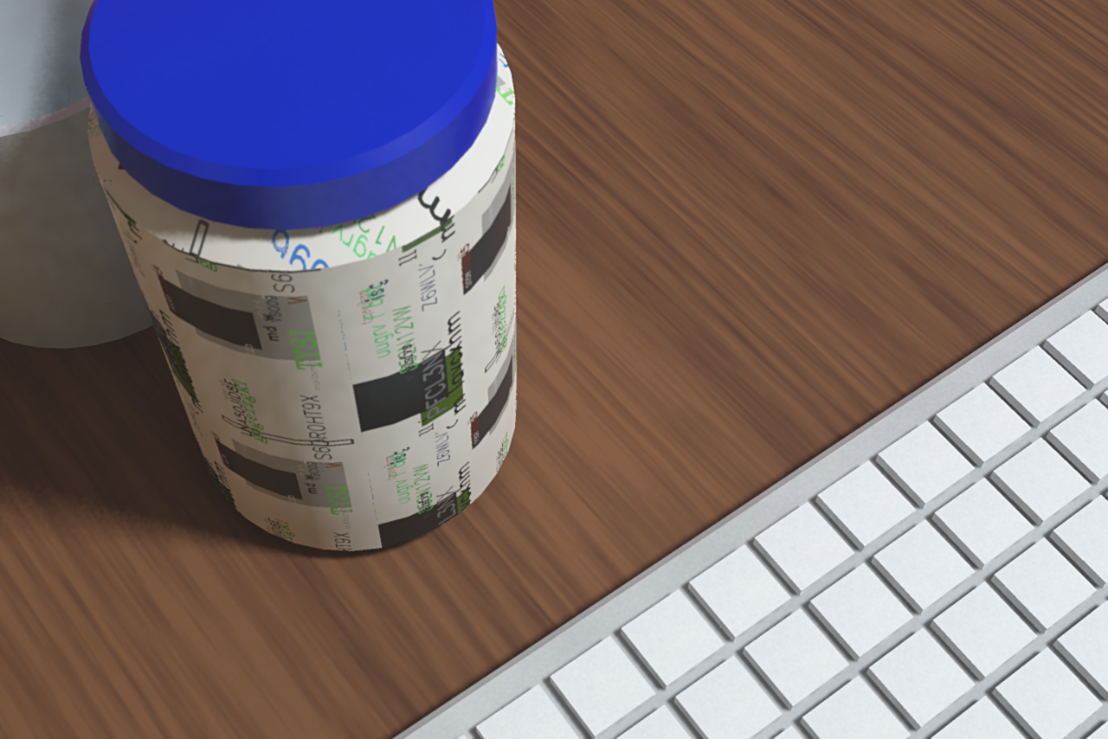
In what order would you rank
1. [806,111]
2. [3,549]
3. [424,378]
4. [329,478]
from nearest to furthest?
[424,378] → [329,478] → [3,549] → [806,111]

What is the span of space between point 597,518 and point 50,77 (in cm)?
19.4

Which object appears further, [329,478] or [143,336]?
[143,336]

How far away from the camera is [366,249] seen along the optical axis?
243 millimetres

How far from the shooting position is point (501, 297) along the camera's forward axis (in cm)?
29.0

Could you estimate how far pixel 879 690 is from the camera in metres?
0.306

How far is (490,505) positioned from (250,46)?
0.139m

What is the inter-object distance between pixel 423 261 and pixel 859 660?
134mm

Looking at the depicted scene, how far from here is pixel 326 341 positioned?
10.24 inches

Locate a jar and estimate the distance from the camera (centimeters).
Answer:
(320, 246), 24.1 centimeters

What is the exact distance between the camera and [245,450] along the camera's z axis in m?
0.300

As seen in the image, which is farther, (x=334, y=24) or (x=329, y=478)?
(x=329, y=478)

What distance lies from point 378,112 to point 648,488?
0.144 meters

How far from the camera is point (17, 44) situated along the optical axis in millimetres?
377

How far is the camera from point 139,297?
1.185 feet

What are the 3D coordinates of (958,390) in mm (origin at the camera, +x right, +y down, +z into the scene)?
(99, 5, 349)

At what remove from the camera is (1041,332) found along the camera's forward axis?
1.178 ft

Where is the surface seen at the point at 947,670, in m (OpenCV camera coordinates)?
(0.084, 0.065, 0.306)
